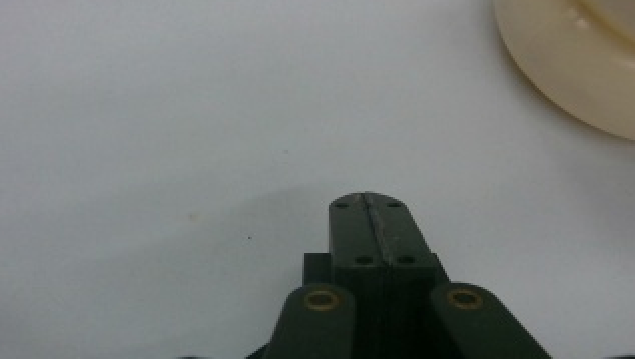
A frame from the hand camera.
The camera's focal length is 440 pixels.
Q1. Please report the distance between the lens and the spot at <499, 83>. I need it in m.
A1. About 0.161 m

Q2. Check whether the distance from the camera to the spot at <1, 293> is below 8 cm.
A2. No

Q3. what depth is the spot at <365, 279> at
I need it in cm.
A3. About 7.6 cm

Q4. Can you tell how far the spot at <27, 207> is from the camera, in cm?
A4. About 12.7 cm

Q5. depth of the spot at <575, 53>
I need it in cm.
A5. About 12.8 cm

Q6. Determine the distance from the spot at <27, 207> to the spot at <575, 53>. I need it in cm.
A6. About 16.7 cm

